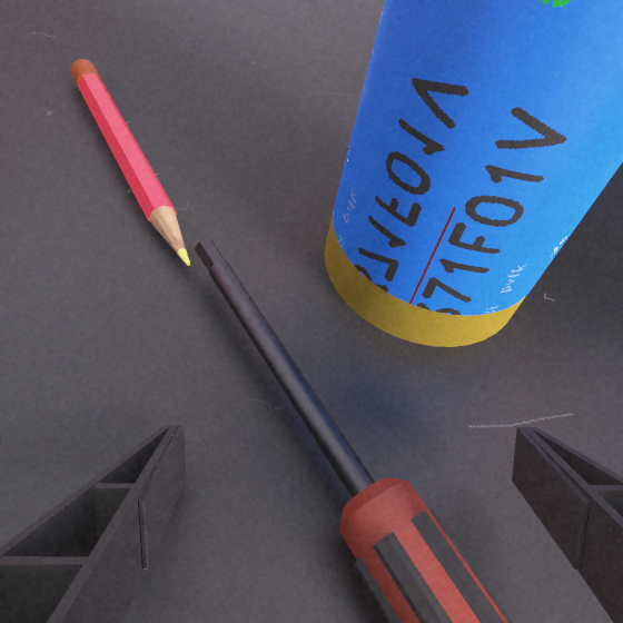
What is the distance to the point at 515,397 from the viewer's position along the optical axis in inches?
5.93

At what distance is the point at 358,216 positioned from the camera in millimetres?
142

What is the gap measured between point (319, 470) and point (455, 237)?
0.063 metres

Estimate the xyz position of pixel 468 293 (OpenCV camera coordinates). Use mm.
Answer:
(40, -5, 139)

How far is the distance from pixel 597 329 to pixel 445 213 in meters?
0.084

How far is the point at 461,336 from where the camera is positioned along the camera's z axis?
155mm

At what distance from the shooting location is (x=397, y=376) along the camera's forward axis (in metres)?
0.149

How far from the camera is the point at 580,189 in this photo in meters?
0.117

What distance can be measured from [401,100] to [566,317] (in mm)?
98

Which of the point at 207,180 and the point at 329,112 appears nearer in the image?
the point at 207,180

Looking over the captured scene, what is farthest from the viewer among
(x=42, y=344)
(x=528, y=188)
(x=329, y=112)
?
(x=329, y=112)

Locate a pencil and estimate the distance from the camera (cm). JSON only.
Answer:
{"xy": [129, 156], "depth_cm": 17.6}

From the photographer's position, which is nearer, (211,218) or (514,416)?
(514,416)

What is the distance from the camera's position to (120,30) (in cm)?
24.4

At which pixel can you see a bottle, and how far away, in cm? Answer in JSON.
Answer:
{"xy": [473, 159], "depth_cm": 11.1}

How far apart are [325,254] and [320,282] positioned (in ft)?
0.036

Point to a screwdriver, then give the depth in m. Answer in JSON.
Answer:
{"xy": [378, 511], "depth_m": 0.106}

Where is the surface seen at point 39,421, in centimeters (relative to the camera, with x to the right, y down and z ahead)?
(-6.3, 2.5, 12.5)

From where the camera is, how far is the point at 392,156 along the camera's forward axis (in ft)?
0.403

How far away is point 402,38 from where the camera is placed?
10.9cm
